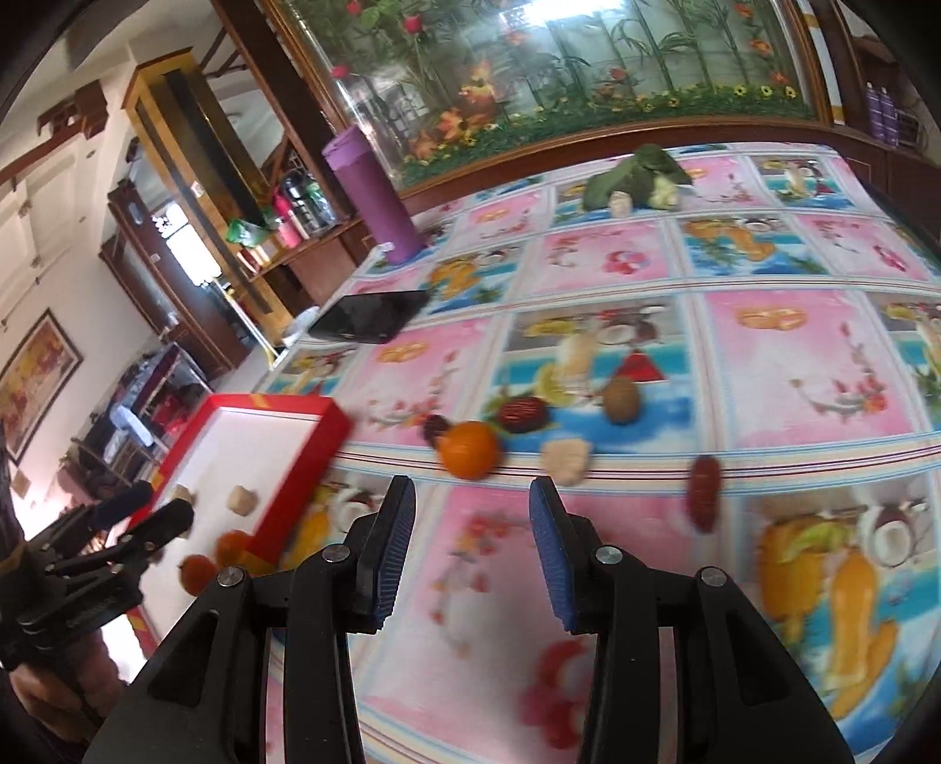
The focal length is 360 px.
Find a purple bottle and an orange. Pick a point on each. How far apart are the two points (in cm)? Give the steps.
Purple bottle: pixel (351, 157), depth ~ 39.3 cm
Orange: pixel (469, 449), depth ~ 17.2 cm
Gap in the image plane ~ 37.6 cm
Depth gap = 39.3 - 17.2 = 22.1 cm
Straight-line distance = sqrt(gap in the image plane**2 + depth gap**2) = sqrt(37.6**2 + 22.1**2) = 43.6 cm
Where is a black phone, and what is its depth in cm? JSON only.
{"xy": [377, 317], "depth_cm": 36.3}
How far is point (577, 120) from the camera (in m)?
0.922
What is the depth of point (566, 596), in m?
0.070
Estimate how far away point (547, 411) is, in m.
0.197
